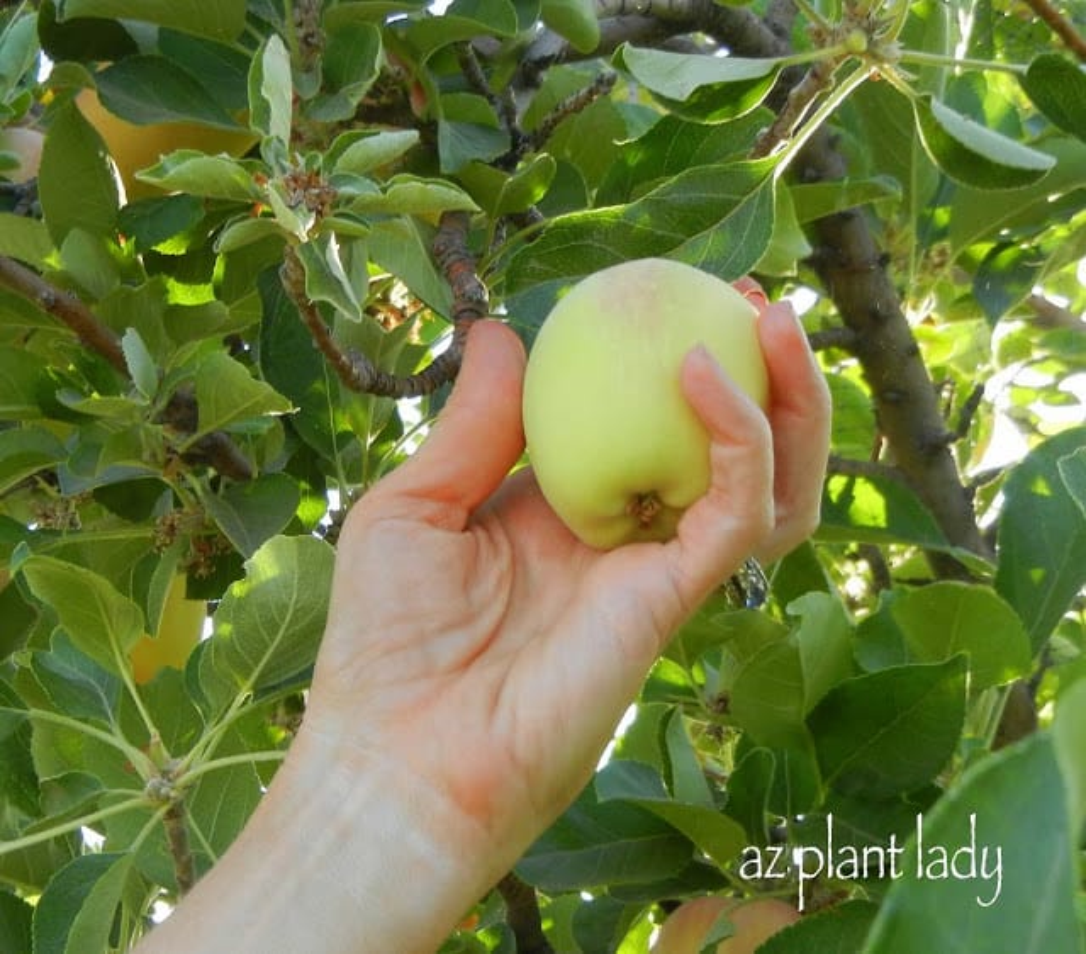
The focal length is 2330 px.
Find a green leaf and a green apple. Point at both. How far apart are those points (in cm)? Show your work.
Green leaf: at (660, 230), depth: about 63.4 cm
Green apple: at (630, 394), depth: about 56.3 cm
Offset across the image: about 4.9 cm
Depth offset = 63.4 - 56.3 = 7.1 cm
Distance = sqrt(offset across the image^2 + depth offset^2) = sqrt(4.9^2 + 7.1^2) = 8.6 cm
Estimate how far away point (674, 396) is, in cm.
56.1
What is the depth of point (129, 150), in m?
0.789
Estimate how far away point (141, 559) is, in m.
0.771
